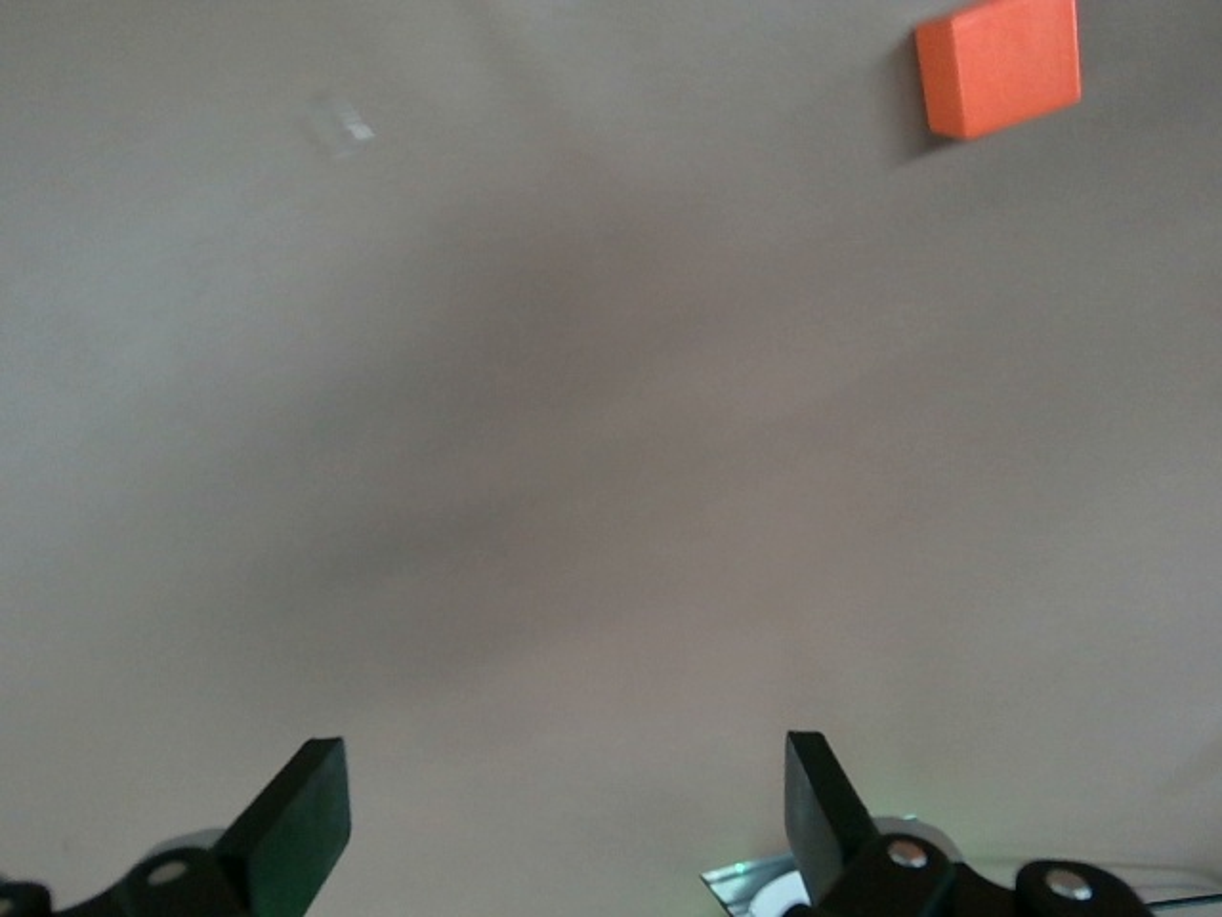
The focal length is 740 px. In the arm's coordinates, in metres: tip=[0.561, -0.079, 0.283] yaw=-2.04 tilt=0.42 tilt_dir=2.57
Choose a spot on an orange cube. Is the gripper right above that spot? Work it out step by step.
Orange cube: at (999, 58)
Where the gripper would land: (619, 328)
Offset right in the picture ≈ 0.163 m
Offset up in the picture ≈ 0.131 m
Picture right, in the arm's axes = (cos(yaw), sin(yaw)) = (cos(-2.04), sin(-2.04)) = (-0.452, -0.892)
Picture up, in the arm's axes = (-sin(yaw), cos(yaw)) = (0.892, -0.452)
Move = offset right * picture right + offset up * picture up = 0.163 * (-0.452, -0.892) + 0.131 * (0.892, -0.452) = (0.043, -0.205) m
Goal = tip + move = (0.561, -0.079) + (0.043, -0.205) = (0.604, -0.284) m
Length of the move = sqrt(0.043^2 + (-0.205)^2) = 0.209 m
Lined up (within 0.02 m)? 0.209 >= 0.02, so no
